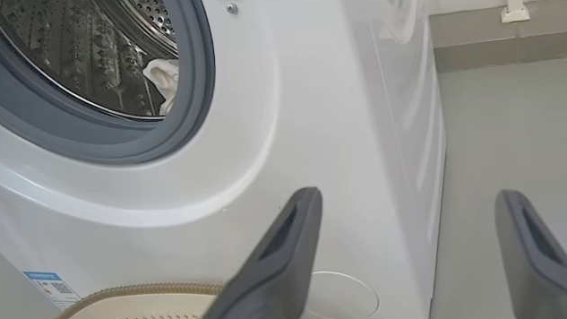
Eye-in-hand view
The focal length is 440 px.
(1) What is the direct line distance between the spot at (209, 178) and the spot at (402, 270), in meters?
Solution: approx. 0.224 meters
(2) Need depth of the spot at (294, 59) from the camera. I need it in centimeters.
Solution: approx. 34.5 centimeters
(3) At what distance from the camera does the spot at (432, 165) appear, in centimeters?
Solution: approx. 59.6 centimeters
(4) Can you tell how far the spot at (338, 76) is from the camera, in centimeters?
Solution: approx. 34.0 centimeters
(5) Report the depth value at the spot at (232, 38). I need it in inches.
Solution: approx. 14.7 inches
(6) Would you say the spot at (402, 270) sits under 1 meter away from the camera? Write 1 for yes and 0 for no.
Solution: 1
